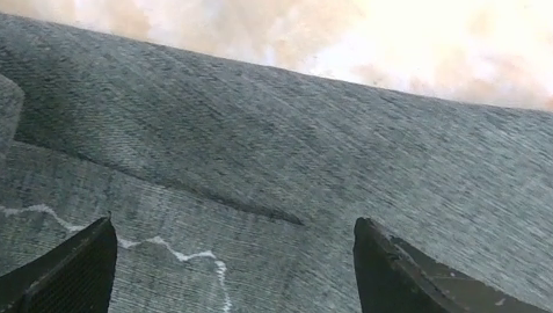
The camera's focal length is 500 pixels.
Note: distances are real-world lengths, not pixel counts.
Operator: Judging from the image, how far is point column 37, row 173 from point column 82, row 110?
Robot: 1.1 inches
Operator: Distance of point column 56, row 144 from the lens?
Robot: 6.3 inches
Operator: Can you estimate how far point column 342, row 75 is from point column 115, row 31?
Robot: 3.1 inches
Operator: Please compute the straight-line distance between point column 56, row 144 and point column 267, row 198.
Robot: 2.9 inches
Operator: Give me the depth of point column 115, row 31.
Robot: 6.5 inches
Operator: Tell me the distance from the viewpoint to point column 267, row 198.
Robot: 6.9 inches
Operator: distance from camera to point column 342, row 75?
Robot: 6.9 inches
